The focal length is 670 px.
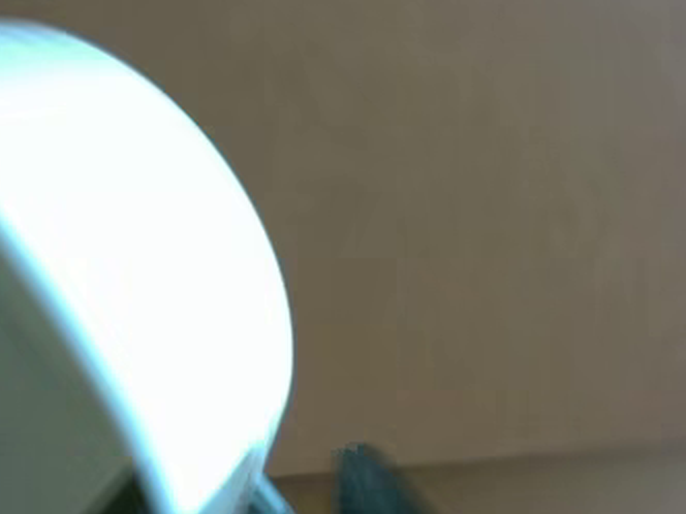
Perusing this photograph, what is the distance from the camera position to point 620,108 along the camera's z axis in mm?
295

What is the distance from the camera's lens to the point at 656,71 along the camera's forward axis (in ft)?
0.917

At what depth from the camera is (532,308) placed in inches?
16.49

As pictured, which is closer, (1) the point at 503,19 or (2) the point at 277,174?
(1) the point at 503,19

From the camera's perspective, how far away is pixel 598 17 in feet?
0.838

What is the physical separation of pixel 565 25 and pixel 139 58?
161 millimetres

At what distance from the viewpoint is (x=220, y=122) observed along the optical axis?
11.05 inches

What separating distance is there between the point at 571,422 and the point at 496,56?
381 millimetres

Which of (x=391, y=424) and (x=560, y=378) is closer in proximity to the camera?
(x=560, y=378)

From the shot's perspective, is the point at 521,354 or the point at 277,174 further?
the point at 521,354

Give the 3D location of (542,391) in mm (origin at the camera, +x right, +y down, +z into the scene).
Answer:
(143, 97, 514)

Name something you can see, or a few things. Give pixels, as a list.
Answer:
- bowl (17, 275)

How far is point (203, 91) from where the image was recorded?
0.266 metres

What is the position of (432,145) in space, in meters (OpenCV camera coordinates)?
(0.039, -0.050, 0.302)

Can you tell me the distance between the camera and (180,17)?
0.237 metres

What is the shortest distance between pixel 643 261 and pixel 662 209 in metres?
0.045

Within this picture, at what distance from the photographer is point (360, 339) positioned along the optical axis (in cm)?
43.9

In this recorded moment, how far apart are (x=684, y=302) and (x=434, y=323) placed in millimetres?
146
